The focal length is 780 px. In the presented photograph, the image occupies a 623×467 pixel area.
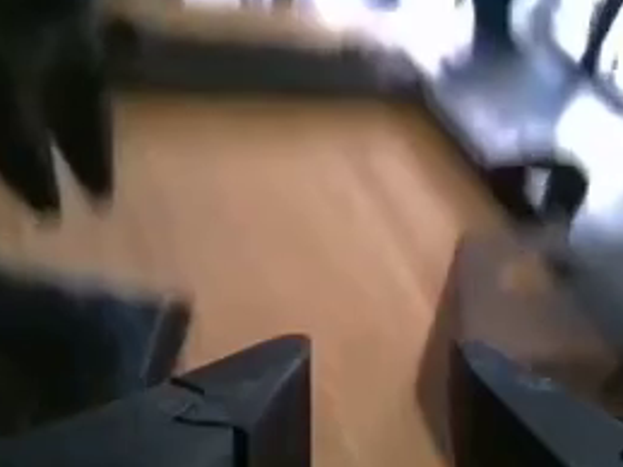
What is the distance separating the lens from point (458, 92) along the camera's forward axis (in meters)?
0.60

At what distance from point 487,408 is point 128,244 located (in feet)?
1.08

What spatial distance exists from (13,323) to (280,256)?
5.54 inches

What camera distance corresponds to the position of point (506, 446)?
81 millimetres

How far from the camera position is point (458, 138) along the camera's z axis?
0.56 meters

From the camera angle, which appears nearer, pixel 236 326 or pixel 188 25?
pixel 236 326

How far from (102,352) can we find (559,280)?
0.22m

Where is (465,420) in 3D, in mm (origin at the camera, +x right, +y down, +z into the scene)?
(19, 23, 95)

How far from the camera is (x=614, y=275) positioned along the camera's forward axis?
0.39 meters

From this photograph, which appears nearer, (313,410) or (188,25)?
(313,410)

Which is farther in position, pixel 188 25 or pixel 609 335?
pixel 188 25

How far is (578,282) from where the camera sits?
390mm

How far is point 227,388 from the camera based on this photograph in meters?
0.09

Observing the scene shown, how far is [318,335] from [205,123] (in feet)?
0.60

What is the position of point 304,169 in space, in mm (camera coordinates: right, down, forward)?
(-4, -40, 486)

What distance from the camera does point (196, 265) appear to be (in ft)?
1.30

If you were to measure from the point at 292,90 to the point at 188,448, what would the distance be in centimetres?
50.4

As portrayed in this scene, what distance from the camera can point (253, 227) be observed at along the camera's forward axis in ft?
1.41

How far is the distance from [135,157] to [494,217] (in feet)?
0.75

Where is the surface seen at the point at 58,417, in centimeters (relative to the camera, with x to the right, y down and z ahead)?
(-10.0, 7.3, 30.8)

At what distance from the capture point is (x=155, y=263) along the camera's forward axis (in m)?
0.39
